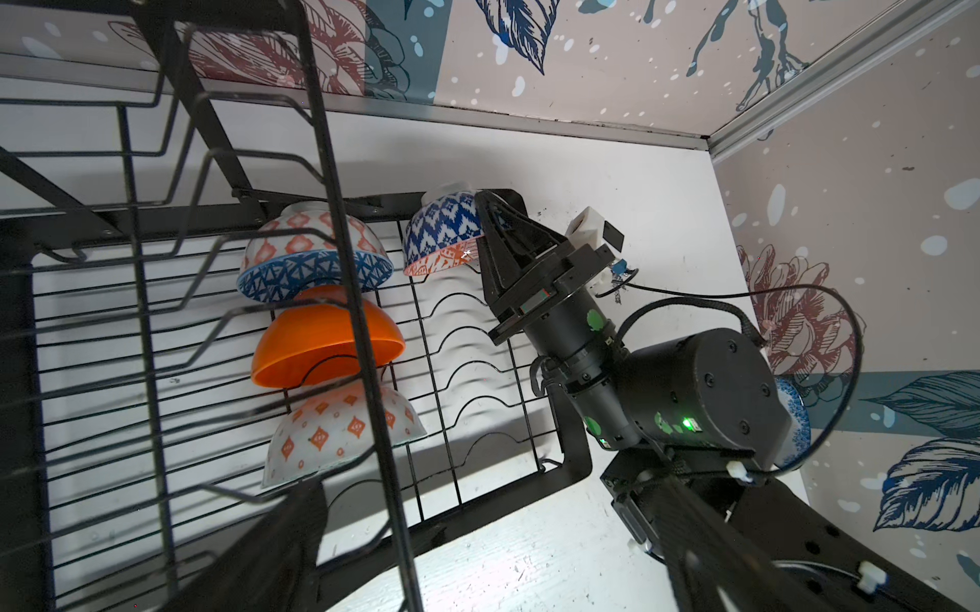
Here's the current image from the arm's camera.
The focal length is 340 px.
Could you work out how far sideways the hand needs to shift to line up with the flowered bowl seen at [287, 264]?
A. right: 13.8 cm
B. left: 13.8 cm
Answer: B. left: 13.8 cm
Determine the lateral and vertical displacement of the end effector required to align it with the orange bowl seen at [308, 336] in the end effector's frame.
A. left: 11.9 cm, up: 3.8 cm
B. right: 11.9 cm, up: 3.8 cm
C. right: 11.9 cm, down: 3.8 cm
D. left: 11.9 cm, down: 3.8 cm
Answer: D. left: 11.9 cm, down: 3.8 cm
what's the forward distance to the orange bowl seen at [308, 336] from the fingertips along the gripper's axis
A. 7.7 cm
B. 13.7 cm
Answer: B. 13.7 cm
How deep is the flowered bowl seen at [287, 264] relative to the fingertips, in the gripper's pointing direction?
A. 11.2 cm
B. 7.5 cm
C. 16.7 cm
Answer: C. 16.7 cm
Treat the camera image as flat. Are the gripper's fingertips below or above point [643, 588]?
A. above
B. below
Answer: A. above
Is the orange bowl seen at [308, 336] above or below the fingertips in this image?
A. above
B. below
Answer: A. above
